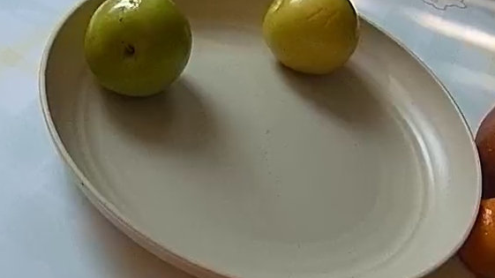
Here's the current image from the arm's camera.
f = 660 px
Question: Would lifting the green apple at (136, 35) straight up in the picture leave it on the left side of the image?
[1] no [2] yes
Answer: 2

Question: If the green apple must end up exactly halfway across the photo, which way does it travel, right or left?
[1] left [2] right
Answer: 2

